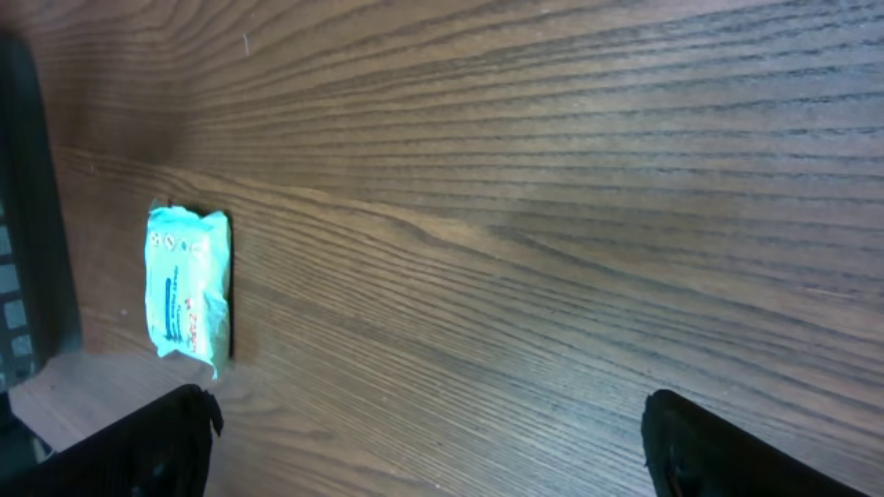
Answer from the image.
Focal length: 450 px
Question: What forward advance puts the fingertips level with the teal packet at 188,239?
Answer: 210 millimeters in the pointing direction.

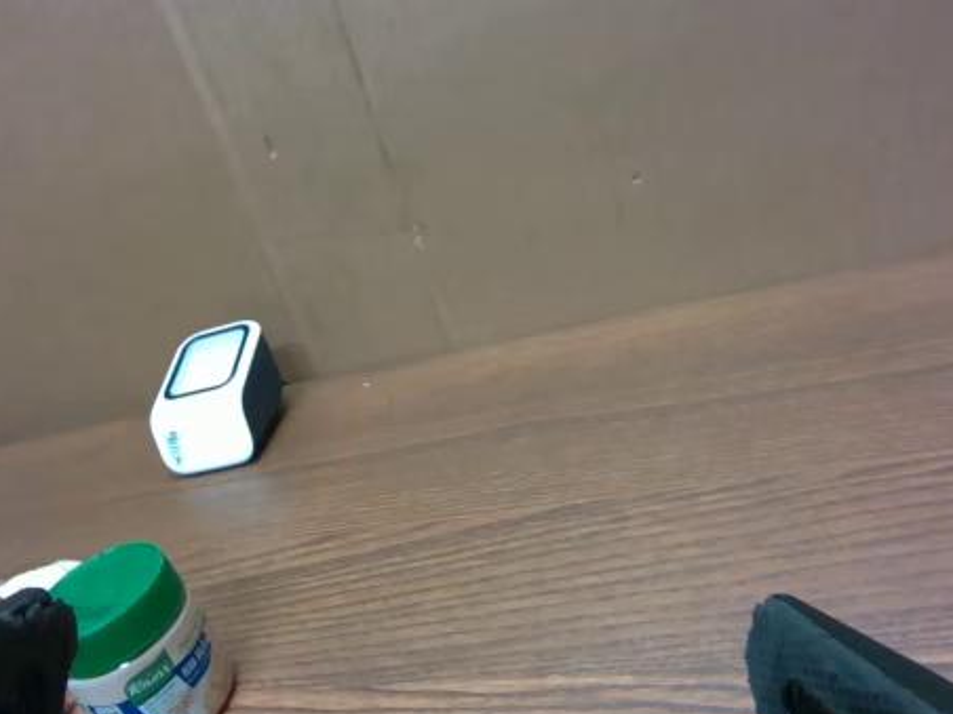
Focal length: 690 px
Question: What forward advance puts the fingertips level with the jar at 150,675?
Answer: 151 millimeters in the pointing direction.

